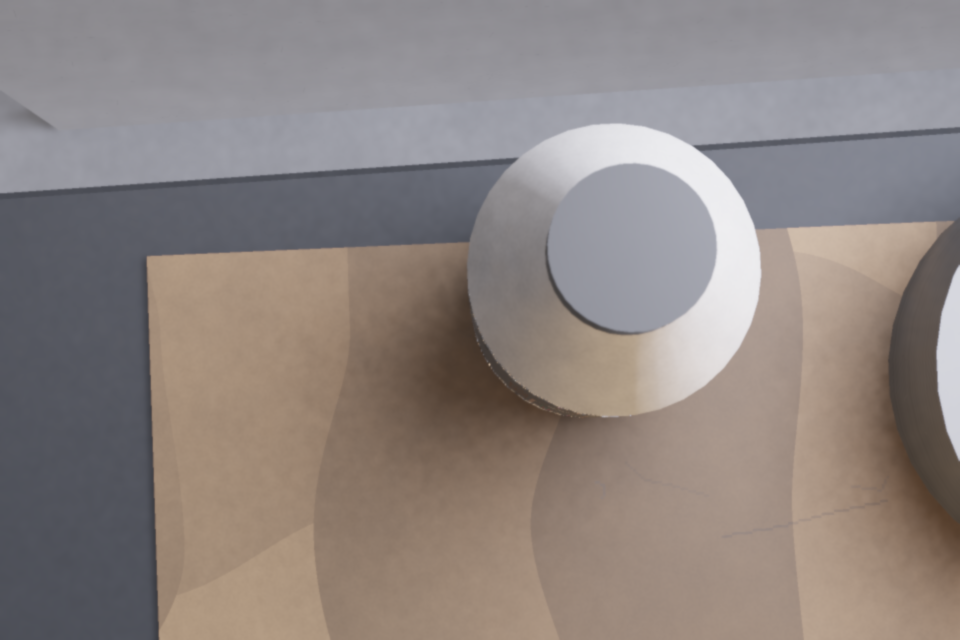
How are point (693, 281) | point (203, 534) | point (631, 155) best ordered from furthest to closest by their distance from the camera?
point (203, 534) > point (631, 155) > point (693, 281)

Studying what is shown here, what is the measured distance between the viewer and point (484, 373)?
445 mm

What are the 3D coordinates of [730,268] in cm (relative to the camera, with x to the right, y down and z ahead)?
(4.9, -1.0, 33.1)

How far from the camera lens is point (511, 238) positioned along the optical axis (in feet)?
1.087

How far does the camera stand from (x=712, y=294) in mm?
326

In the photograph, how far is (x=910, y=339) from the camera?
0.424m

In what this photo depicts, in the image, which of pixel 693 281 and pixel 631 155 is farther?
pixel 631 155

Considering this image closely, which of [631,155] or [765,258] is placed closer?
[631,155]

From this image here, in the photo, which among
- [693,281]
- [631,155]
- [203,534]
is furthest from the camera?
[203,534]

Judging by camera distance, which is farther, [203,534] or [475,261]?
[203,534]

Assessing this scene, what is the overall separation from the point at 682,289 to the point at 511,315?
4.4 cm

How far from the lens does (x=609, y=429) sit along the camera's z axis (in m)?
0.444

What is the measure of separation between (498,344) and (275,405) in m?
0.119

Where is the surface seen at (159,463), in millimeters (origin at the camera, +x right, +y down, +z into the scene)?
(-83, 37, 444)

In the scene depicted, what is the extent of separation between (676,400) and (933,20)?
0.909 metres

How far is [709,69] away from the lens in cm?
129.8

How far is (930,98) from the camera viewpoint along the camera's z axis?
1.362 meters

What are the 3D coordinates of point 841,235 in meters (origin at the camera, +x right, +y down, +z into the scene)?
(0.094, -0.022, 0.447)

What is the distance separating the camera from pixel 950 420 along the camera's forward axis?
0.396m

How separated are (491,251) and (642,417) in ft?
0.394

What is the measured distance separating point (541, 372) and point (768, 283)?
0.417 ft

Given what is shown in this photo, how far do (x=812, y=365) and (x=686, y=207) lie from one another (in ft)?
0.508

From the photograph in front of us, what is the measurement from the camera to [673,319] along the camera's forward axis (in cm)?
30.0
